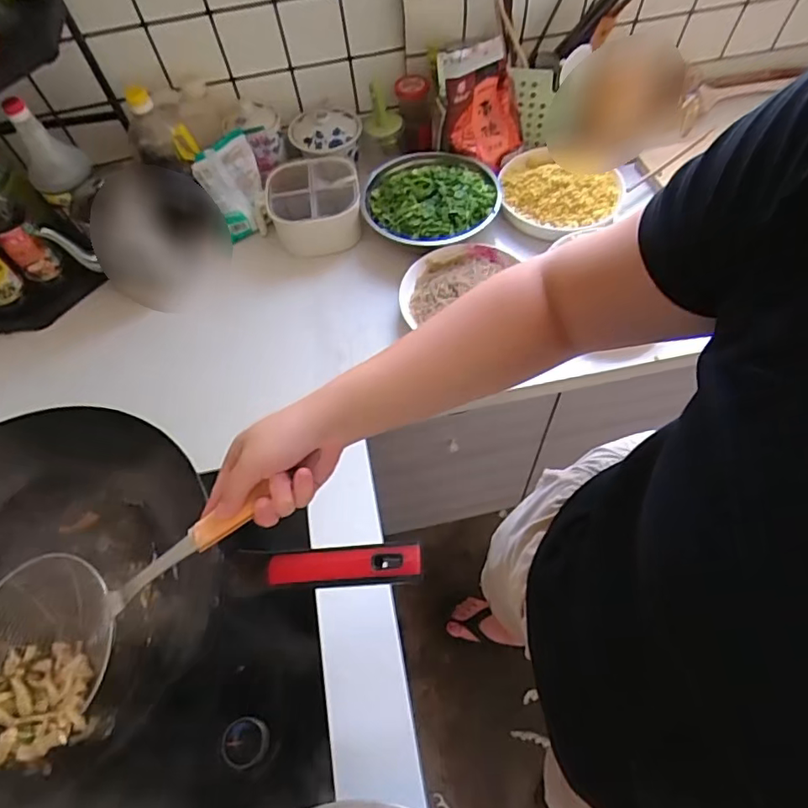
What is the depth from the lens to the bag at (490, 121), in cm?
86.6
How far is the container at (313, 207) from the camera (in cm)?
87.2
